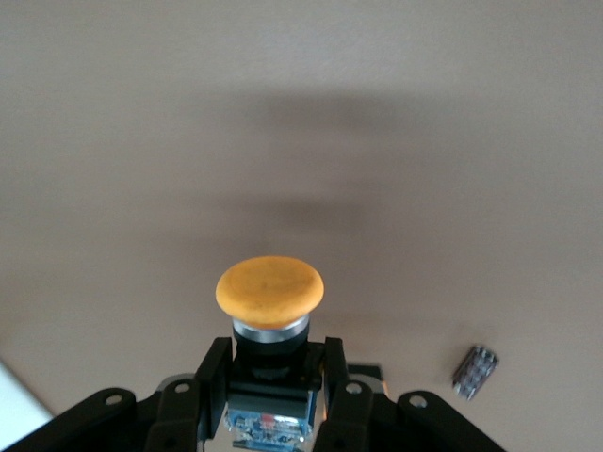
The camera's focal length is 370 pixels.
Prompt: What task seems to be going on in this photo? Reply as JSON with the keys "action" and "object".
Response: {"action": "gripping", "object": "item with a rounded orange-yellow top"}

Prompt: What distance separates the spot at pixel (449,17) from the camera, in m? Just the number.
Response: 0.312

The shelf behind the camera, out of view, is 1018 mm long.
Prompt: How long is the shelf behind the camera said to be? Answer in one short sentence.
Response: The shelf is 1018 mm long.

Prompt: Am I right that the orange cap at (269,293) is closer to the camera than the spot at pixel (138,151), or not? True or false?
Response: true

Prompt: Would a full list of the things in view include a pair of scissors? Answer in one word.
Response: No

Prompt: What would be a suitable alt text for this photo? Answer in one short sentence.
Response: Black gripper fingers close around an item with a rounded orange-yellow top, with a small dark patterned cylinder off to the right.

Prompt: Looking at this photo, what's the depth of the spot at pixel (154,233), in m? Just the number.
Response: 0.408

